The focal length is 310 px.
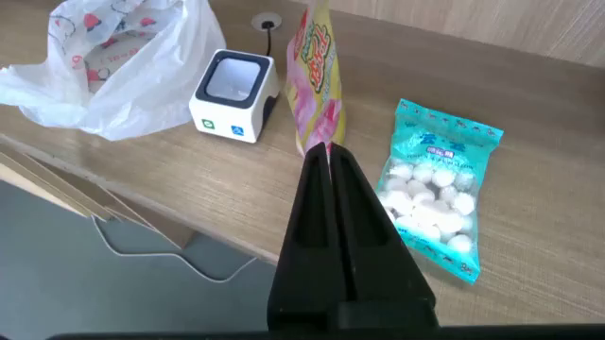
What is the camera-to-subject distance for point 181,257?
1072mm

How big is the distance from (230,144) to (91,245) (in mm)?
960

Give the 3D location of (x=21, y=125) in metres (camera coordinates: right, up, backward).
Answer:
(-0.429, 0.071, -0.468)

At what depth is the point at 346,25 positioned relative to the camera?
577 millimetres

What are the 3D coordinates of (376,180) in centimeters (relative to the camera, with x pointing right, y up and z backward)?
(9.8, -1.3, -40.8)

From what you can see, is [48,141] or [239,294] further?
[239,294]

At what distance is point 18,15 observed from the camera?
1.983ft

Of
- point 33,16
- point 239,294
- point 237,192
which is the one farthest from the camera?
point 239,294

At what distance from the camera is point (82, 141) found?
0.451 m

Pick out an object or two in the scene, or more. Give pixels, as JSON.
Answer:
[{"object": "pouch", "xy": [317, 76]}, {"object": "scanner", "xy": [232, 94]}, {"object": "packet", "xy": [440, 189]}]

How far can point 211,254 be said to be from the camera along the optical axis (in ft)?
3.560

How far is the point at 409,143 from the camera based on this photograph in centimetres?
41.3

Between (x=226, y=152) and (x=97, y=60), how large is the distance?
0.306 m

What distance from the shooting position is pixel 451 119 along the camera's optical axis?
43.3 cm

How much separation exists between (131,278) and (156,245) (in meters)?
0.127

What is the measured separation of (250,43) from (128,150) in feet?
0.908

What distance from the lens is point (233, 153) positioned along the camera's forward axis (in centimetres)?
43.8

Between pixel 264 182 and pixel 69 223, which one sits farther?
pixel 69 223
